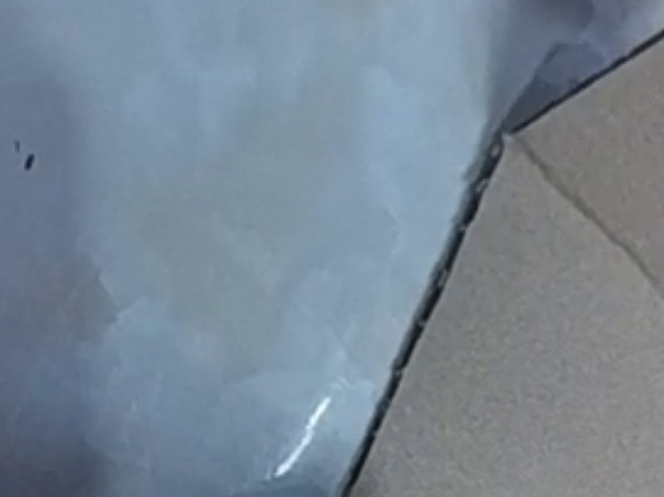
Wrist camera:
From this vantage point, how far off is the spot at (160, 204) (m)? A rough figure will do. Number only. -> 0.09
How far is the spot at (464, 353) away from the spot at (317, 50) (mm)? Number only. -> 44
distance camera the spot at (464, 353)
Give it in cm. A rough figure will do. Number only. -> 11
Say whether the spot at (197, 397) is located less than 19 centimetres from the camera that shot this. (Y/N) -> Y
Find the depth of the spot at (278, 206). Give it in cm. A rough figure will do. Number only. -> 10
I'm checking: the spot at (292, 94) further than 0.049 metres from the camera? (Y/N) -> Y
